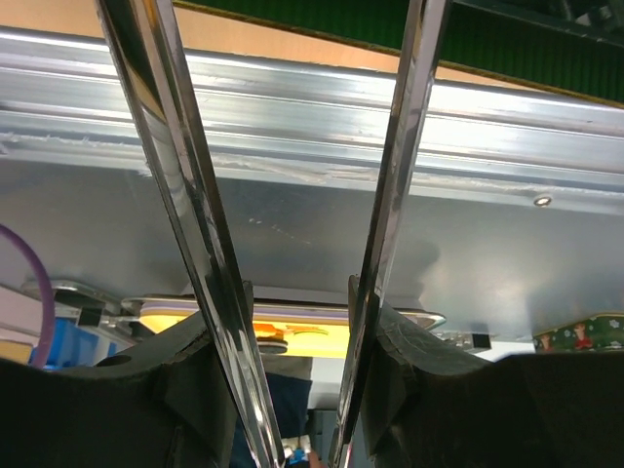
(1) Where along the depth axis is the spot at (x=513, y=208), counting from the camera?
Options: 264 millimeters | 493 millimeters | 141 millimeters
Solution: 264 millimeters
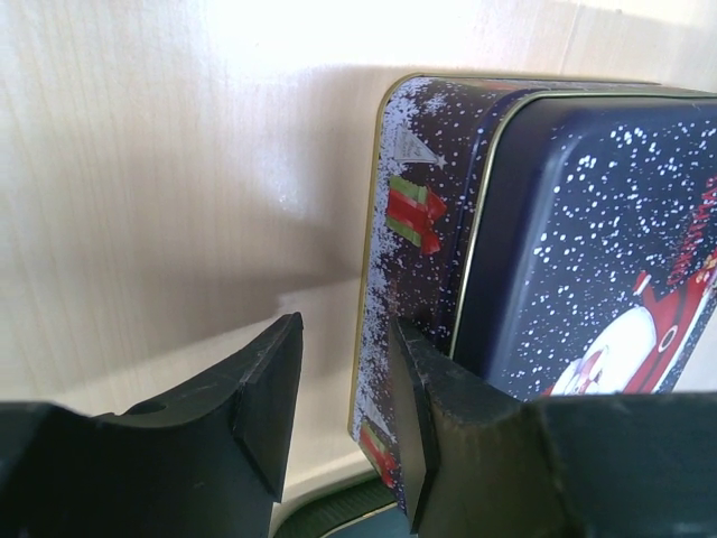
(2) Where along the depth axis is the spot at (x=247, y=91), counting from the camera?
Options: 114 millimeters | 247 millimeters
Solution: 114 millimeters
